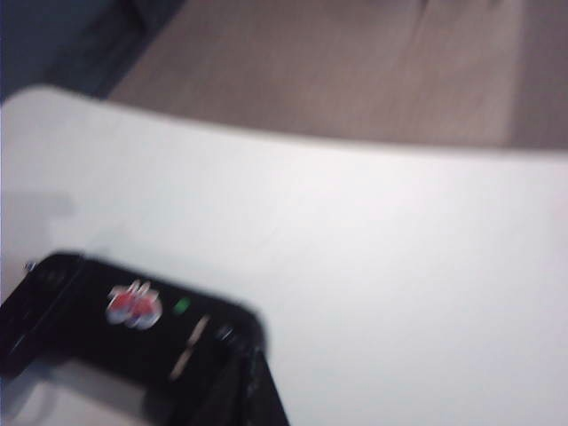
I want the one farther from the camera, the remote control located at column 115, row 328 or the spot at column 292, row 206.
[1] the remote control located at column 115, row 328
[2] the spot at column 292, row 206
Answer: [2]
